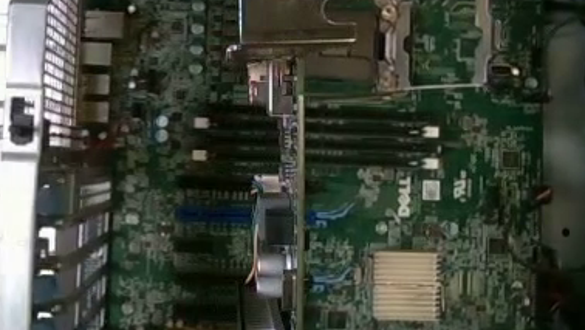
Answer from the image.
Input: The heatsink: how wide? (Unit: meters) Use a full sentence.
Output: The heatsink is approximately 0.04 meters in width.
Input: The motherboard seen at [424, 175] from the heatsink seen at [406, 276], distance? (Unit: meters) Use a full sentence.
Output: Taking depth into account, the motherboard seen at [424, 175] and the heatsink seen at [406, 276] are 0.07 meters apart.
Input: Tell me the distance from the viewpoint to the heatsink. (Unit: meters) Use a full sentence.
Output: From the viewpoint of this photo, the heatsink is 0.40 meters away.
